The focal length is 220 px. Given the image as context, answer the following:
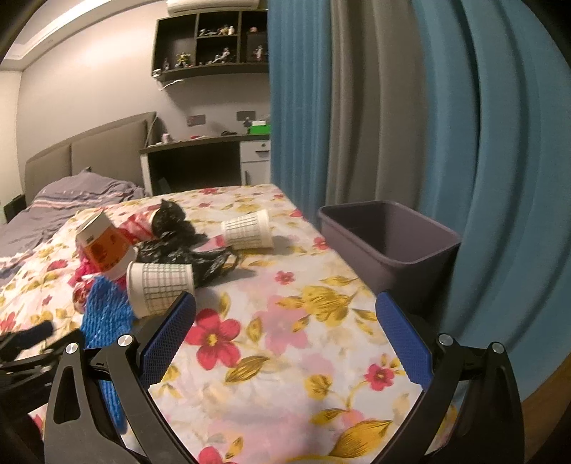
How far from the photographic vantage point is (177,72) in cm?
127.7

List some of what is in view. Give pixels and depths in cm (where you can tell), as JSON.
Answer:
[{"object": "desk", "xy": [200, 161], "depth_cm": 159.1}, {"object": "grey bin", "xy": [389, 243], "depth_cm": 52.9}, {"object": "bed", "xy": [64, 193]}, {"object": "black bag", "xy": [178, 243]}]

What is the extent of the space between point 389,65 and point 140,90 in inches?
82.63

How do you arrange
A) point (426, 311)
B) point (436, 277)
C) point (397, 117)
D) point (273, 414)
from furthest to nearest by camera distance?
point (397, 117), point (426, 311), point (436, 277), point (273, 414)

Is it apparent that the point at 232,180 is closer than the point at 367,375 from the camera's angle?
No

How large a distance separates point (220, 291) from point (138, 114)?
81.29 inches

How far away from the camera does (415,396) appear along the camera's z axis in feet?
0.44

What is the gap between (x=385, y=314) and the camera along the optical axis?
3.82 inches

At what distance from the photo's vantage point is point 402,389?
0.14 m

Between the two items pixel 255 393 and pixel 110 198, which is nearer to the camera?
pixel 255 393

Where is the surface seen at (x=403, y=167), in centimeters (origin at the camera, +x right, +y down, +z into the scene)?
(28.7, -15.9, 46.0)

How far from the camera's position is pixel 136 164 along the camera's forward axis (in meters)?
1.43

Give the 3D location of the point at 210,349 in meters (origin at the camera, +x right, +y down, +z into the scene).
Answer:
(-0.076, 0.120, 0.198)

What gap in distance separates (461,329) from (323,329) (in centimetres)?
32.9

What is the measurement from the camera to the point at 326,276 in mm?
311

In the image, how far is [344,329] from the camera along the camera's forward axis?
223 millimetres

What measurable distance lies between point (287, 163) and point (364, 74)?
2.447 feet

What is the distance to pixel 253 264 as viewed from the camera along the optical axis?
0.34 meters
